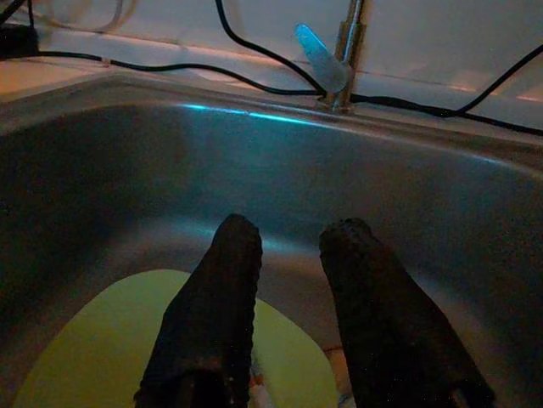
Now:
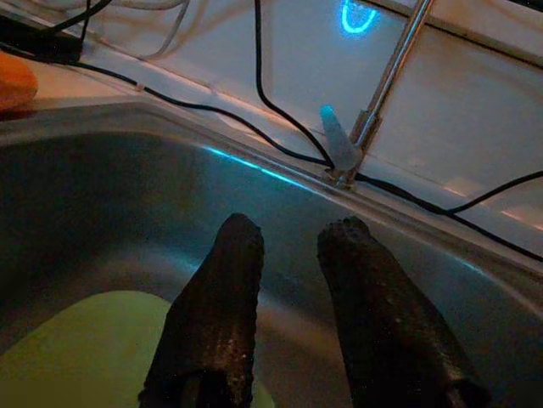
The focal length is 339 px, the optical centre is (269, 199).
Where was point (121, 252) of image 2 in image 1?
[132, 231]
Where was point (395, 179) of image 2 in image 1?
[395, 91]
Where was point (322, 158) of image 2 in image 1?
[312, 88]
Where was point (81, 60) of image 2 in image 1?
[40, 50]
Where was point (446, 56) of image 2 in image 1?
out of view
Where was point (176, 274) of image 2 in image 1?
[191, 242]
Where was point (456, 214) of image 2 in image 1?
[467, 112]
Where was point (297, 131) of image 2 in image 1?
[279, 66]
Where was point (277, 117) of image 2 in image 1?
[255, 57]
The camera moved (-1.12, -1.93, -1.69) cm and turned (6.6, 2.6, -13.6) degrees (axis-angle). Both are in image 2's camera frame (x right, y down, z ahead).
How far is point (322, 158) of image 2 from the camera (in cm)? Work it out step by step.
Match in image 1: (312, 88)
Lens distortion: small
Without the rotation = (312, 88) rotated by (-6.6, -2.6, 13.6) degrees = (315, 141)
Disparity in y = 141 − 158 = -17 px
Pixels from centre = 141 − 199 = -58 px
Depth = (focal length × move down − pixels from centre × move ahead) / disparity = (339 × (-1.93) − (-58) × (-1.69)) / (-17) = (-654.27 − 98.02) / (-17) = -752.29 / (-17) = 44.3 cm
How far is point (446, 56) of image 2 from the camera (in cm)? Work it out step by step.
Match in image 1: out of view, so can't triangulate
Estimated depth ≈ 38.3 cm
